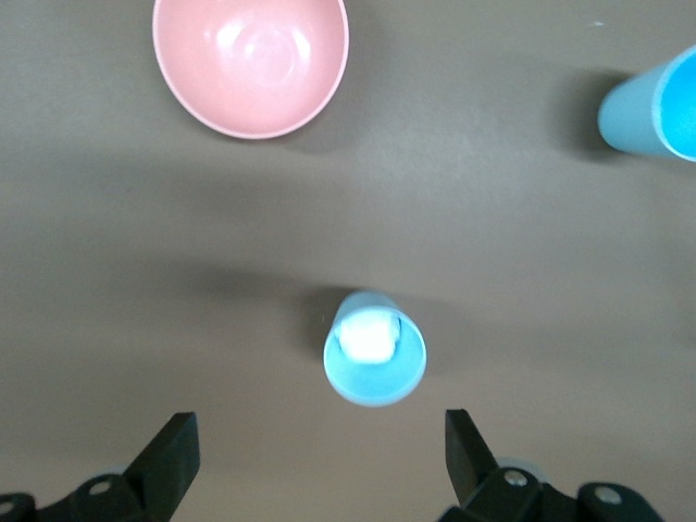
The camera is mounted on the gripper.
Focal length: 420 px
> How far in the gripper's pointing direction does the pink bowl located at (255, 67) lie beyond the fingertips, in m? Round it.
Estimated 0.19 meters.
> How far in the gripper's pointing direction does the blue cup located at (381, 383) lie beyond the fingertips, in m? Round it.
Estimated 0.17 meters.
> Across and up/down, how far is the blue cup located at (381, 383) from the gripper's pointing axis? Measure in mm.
The gripper should go 37 millimeters right and 58 millimeters down.
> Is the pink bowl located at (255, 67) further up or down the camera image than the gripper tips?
The pink bowl located at (255, 67) is further up in the camera image.
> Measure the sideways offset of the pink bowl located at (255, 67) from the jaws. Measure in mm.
About 62 millimeters left.
